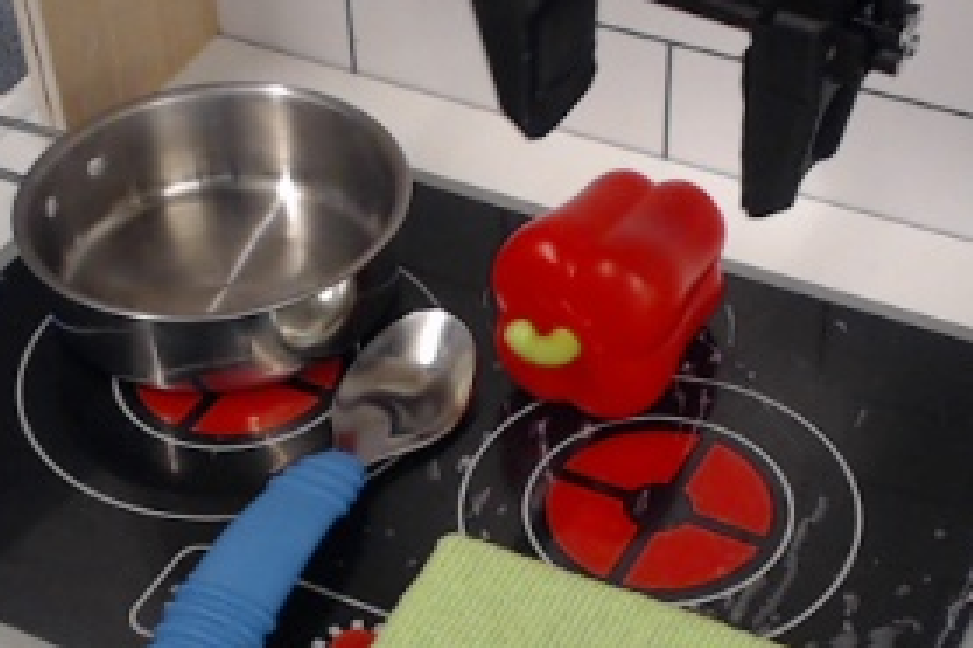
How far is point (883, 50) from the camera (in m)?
0.394
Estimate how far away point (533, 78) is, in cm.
44.2
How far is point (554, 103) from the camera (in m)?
0.455
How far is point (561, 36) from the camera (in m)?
0.446
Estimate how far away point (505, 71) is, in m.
0.441
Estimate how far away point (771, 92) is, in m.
0.404
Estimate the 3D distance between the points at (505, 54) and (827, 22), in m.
0.076
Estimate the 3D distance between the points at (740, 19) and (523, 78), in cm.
5.2
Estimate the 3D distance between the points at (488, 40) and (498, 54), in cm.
0.4
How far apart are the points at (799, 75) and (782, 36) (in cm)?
0.8
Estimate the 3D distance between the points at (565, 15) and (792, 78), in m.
0.065
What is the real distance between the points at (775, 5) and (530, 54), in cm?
5.8
